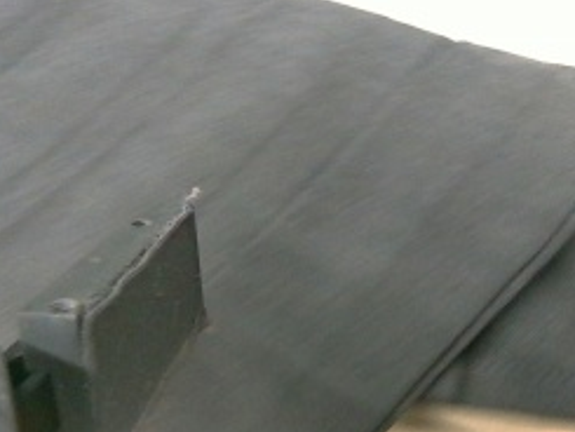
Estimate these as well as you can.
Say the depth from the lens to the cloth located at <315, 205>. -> 16.4 cm.
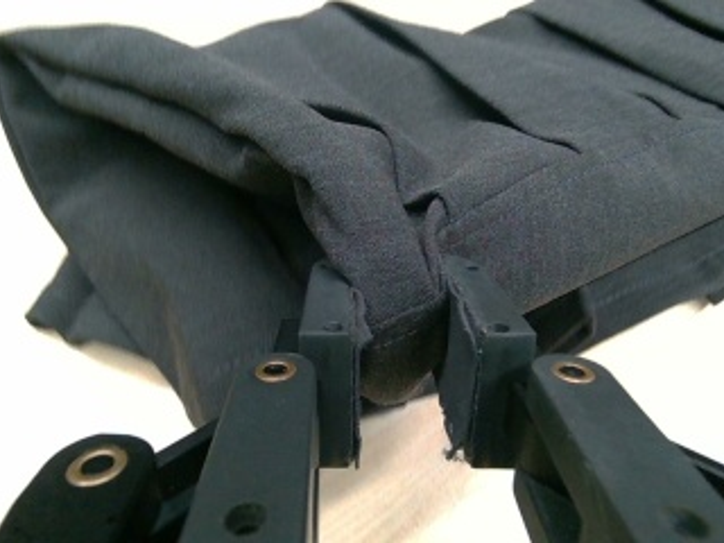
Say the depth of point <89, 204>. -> 17.8 cm.
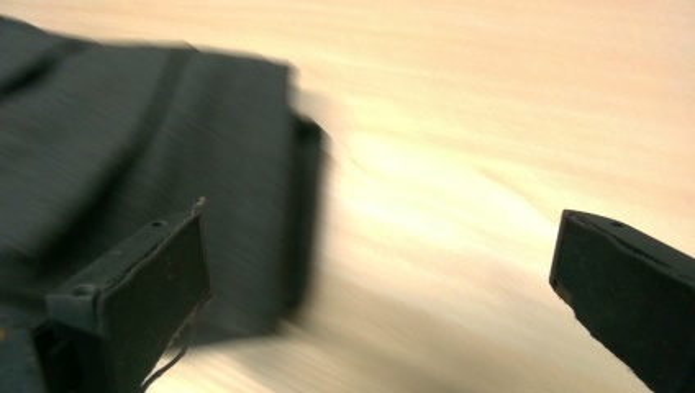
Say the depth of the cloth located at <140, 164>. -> 17.6 cm.
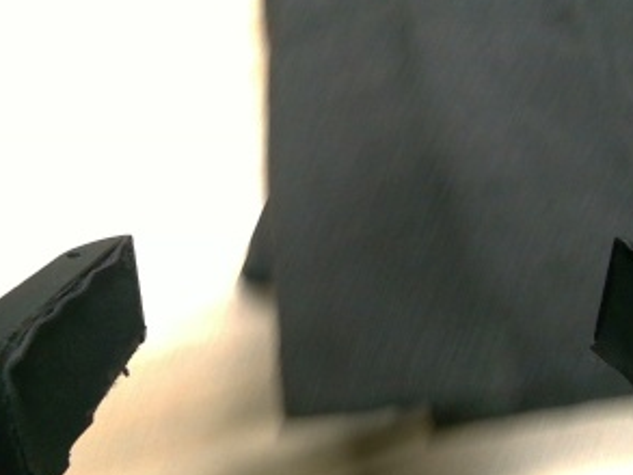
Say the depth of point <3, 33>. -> 17.8 cm.
